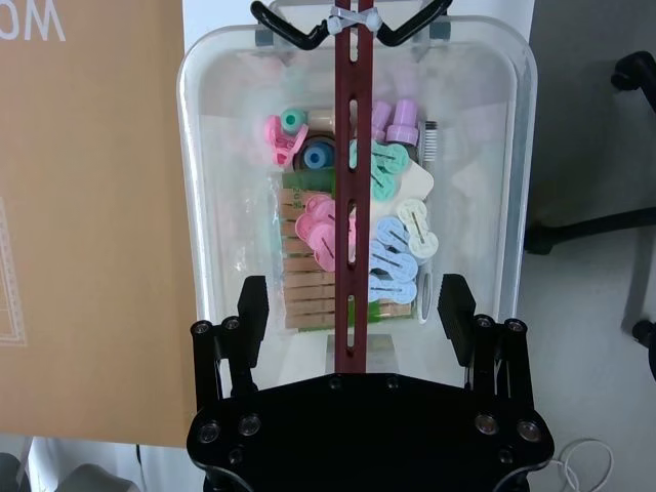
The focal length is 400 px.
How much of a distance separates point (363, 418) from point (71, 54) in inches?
18.05

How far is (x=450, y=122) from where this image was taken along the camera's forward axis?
1.132ft

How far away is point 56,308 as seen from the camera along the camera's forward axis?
0.474 metres

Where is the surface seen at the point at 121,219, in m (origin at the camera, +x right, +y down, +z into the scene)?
(-0.225, -0.030, 0.441)

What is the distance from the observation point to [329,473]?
3.85 inches

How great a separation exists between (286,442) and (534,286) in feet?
3.205

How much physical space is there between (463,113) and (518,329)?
240mm

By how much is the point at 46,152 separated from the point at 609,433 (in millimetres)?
1304

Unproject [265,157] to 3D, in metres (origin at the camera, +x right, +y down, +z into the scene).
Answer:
(-0.054, -0.081, 0.365)

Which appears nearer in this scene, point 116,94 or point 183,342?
point 116,94

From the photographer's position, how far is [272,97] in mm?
346

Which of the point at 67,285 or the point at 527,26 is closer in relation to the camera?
the point at 527,26

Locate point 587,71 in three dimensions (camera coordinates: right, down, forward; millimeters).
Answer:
(568, -381, 863)

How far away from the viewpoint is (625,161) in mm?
913

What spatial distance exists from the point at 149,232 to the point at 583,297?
0.952m

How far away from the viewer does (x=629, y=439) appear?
3.303 ft

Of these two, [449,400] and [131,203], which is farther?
[131,203]

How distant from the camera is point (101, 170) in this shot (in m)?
0.428

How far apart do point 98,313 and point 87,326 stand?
2.4 cm

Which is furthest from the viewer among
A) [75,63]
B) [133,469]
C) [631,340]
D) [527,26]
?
[631,340]

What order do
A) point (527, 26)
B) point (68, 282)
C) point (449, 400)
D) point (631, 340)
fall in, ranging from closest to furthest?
point (449, 400) → point (527, 26) → point (68, 282) → point (631, 340)

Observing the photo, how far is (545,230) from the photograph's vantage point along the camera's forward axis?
933 millimetres

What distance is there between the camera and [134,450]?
26.86 inches
